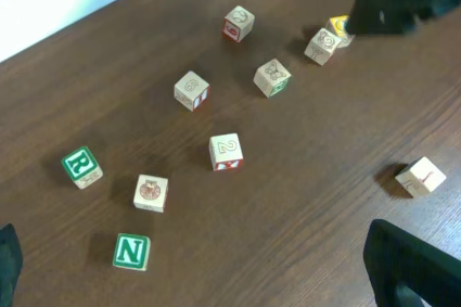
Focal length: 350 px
gripper opening for the green-faced block at 132,247	31 mm
distance camera to the green-faced block at 132,247	337 mm
